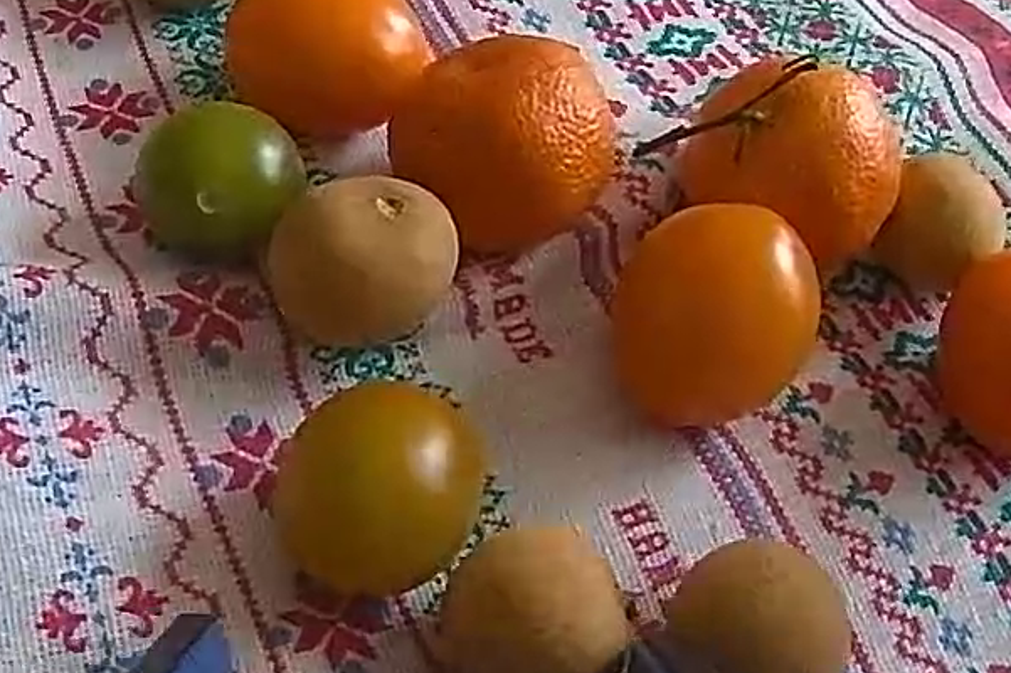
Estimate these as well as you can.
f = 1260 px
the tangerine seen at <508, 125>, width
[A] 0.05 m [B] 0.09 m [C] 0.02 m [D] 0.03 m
[D] 0.03 m
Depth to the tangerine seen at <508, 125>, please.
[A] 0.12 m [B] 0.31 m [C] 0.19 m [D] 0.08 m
[C] 0.19 m
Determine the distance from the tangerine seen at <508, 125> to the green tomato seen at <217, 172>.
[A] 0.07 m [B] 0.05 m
[B] 0.05 m
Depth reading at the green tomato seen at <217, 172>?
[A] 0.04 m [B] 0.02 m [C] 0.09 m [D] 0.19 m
[D] 0.19 m
